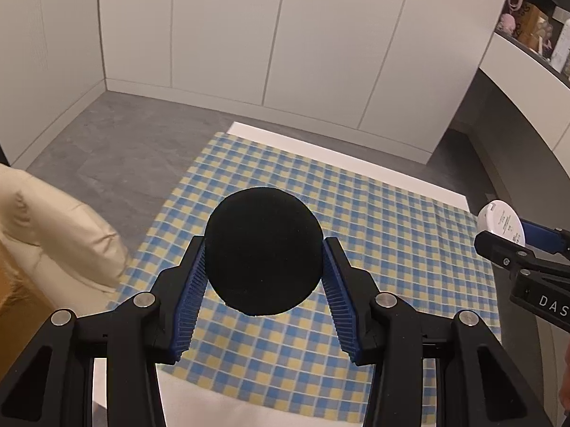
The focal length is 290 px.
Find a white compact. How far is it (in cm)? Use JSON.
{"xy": [497, 218], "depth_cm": 17.1}
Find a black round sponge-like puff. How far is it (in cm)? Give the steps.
Position in the image: (263, 241)
Endpoints: (205, 251), (321, 251)
Apparent size = 321 - 205 = 116 px
Physical size ≈ 4.4 cm
Depth = focal length * physical size / apparent size = 290 * 4.4 / 116 = 11.0 cm
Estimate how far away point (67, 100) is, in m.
1.142
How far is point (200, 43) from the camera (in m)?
1.189
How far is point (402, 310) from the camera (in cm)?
6.6
